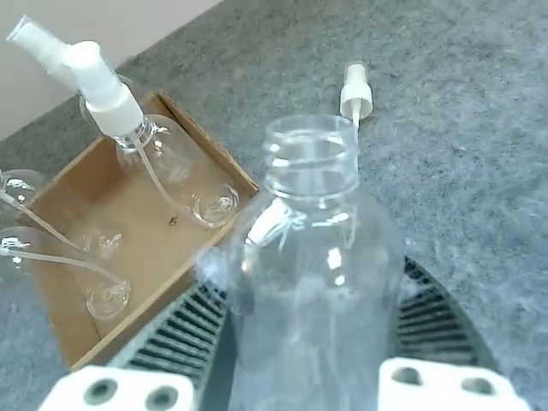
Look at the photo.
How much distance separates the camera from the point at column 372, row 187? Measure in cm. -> Maybe 26 cm.
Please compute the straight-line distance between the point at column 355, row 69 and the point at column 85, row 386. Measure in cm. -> Roughly 26 cm in a straight line.
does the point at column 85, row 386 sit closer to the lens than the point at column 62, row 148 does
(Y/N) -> Y
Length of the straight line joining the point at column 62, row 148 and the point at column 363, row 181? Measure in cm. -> It comes to 30 cm.
